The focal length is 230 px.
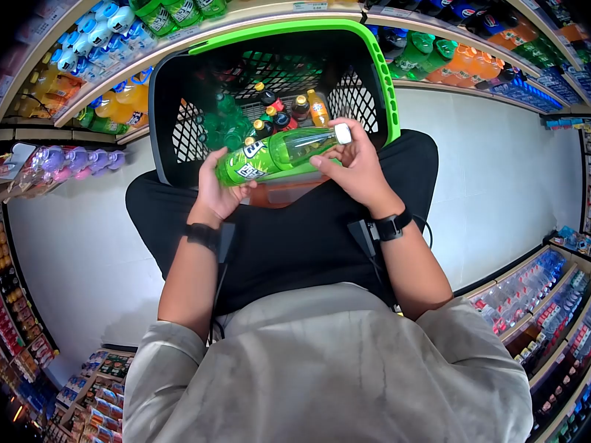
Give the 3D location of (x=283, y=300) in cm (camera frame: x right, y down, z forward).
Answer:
(-1.8, 11.5, 31.5)

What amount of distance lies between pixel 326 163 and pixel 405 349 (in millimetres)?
257

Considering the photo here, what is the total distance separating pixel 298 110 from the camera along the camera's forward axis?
0.681m

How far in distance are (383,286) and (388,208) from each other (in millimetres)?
148

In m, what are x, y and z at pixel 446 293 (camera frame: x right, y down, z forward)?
(0.248, 0.116, 0.299)

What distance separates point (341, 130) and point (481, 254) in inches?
56.48

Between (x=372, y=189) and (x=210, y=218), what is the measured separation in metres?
0.268

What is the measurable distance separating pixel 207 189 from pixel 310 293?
0.795 feet

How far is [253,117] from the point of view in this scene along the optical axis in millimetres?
837

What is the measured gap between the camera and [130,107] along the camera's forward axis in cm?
57.0

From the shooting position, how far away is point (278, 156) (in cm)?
33.2

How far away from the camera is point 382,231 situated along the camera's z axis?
0.329 meters

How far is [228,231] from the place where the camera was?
364 mm

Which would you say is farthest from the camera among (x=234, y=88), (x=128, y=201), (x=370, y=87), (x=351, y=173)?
(x=234, y=88)

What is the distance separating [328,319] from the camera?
269 mm

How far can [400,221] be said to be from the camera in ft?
1.031

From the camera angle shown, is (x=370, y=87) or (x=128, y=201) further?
(x=370, y=87)

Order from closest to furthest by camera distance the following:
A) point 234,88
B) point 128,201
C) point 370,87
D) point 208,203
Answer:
point 208,203 < point 128,201 < point 370,87 < point 234,88

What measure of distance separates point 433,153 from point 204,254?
52.0 centimetres

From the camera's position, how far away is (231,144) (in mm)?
730

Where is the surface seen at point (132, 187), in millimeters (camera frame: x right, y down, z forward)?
(-382, -81, 426)

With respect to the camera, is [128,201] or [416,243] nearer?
[416,243]

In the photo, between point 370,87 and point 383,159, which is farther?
point 370,87
